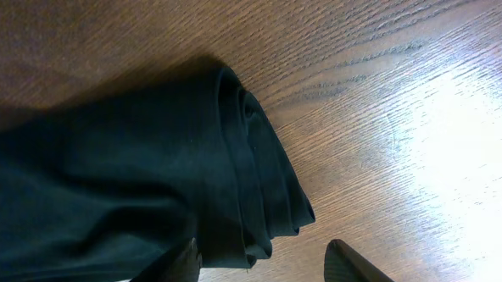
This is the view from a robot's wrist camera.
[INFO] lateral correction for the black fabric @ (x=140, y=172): left
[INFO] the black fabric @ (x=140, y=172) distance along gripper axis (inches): 3.3
